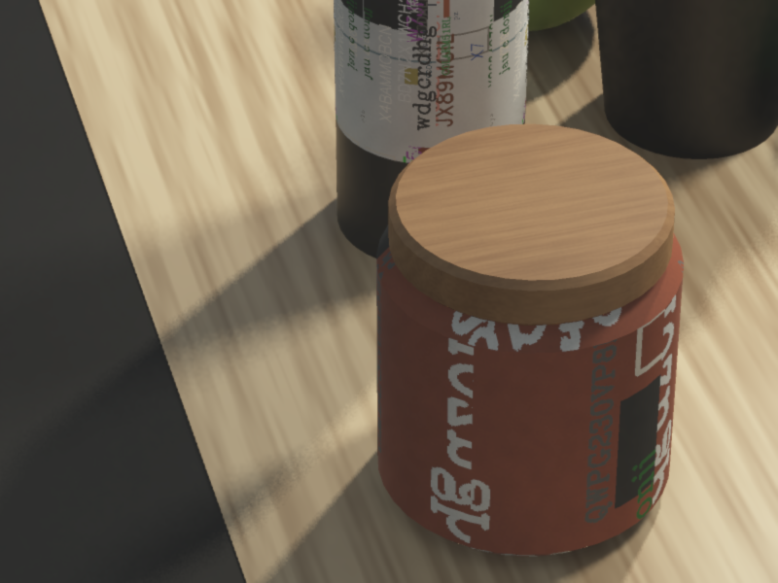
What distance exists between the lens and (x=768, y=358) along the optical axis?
36.83 inches

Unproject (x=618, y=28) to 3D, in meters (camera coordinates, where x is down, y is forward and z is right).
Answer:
(-0.086, 1.001, 0.075)

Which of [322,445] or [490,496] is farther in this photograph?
[322,445]

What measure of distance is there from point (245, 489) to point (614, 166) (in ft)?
0.471

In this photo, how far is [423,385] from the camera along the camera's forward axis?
83.4cm

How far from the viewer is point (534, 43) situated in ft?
3.541

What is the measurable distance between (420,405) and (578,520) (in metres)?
0.055

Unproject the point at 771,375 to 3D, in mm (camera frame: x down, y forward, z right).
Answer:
(25, 929, 115)

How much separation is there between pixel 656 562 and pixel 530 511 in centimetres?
4.2

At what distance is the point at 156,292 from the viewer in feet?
3.158

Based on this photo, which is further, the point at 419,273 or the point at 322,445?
the point at 322,445

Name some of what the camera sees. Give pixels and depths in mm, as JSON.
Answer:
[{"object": "jar", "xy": [527, 339], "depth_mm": 813}]

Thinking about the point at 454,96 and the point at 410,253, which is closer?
the point at 410,253

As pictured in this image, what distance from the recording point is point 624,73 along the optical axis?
3.318 feet

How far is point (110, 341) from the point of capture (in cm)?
94.4

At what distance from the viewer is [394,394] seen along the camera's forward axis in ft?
2.786

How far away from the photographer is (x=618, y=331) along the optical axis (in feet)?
2.683

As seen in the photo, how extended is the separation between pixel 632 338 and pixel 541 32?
0.931 ft
